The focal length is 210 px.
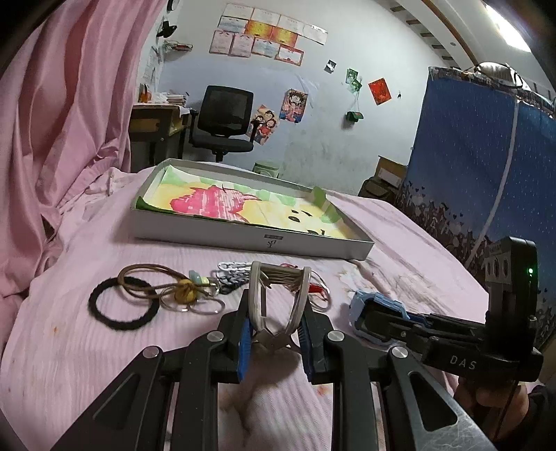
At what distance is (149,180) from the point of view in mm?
267

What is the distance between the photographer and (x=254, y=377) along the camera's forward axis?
106 mm

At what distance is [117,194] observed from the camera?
0.28m

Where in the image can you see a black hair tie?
(120, 304)

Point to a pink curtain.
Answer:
[52,121]

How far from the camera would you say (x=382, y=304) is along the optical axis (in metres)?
0.16

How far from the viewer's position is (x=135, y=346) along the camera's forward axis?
0.10 m

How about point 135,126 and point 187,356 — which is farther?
point 135,126

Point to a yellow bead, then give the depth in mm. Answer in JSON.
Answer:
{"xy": [184, 293], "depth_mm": 147}

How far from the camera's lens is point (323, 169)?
2438 mm

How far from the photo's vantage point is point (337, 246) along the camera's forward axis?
289 millimetres

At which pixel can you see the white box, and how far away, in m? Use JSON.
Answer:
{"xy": [250, 239], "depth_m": 0.242}

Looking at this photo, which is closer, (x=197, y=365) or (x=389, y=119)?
(x=197, y=365)

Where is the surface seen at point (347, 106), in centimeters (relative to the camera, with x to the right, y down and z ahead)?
(86.8, -159.6, 204.9)

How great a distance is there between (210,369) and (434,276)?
17.49 inches

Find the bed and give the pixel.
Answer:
[87,347]

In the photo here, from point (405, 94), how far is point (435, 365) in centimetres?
345.4

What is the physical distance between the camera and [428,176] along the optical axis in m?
1.11

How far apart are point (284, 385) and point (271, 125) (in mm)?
2278

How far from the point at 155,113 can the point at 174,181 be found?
69.3 cm

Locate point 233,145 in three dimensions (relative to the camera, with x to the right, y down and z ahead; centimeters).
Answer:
(-30.5, -73.2, 148.4)

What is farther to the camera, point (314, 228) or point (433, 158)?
point (433, 158)
